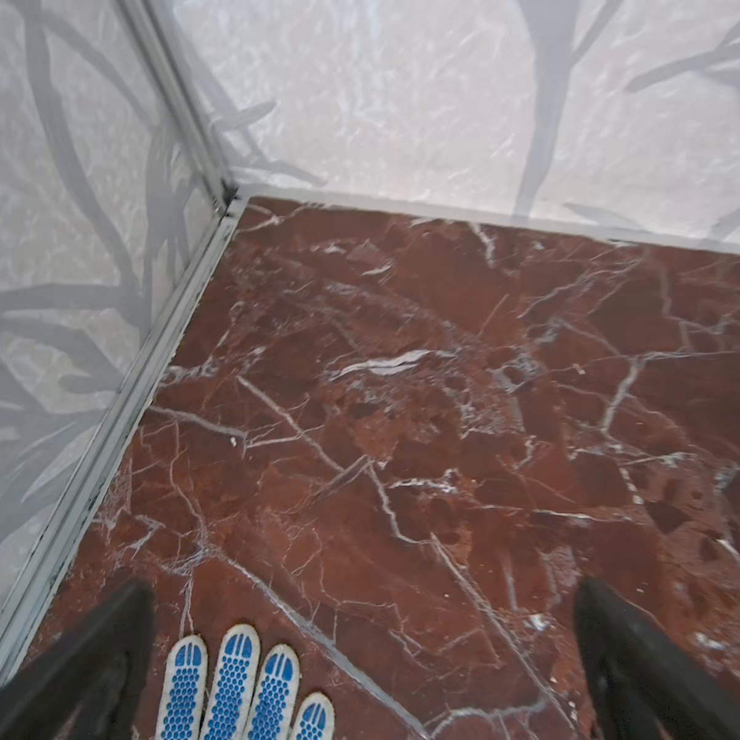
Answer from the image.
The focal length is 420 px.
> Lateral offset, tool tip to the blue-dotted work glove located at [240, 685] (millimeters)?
Estimate: 89 millimeters to the left.
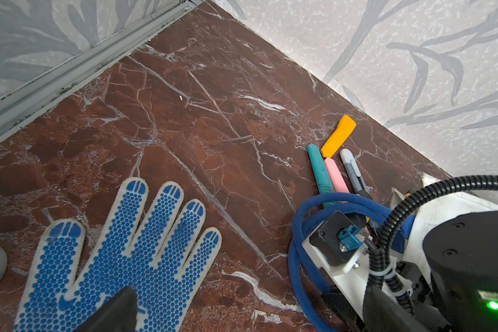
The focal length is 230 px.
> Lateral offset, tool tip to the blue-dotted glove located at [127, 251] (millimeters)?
Estimate: 123 millimeters to the left.
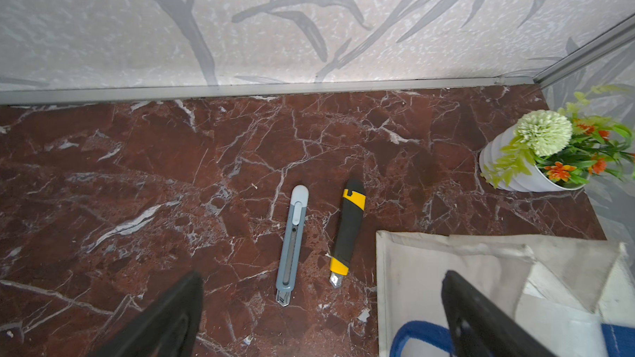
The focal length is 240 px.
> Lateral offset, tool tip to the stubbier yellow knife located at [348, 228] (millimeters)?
Estimate: 38 millimeters to the right.
